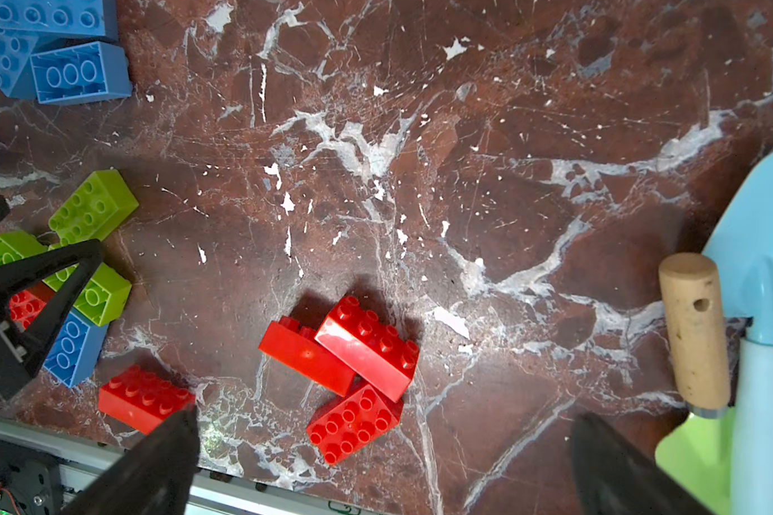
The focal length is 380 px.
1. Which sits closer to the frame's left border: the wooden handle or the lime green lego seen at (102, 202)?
The lime green lego
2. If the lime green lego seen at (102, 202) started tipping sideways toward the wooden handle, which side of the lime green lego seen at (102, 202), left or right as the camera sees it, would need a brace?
Right
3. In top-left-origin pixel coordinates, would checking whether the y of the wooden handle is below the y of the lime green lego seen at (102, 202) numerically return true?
No
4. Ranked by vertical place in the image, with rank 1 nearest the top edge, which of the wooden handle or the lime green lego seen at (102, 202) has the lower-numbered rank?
The lime green lego
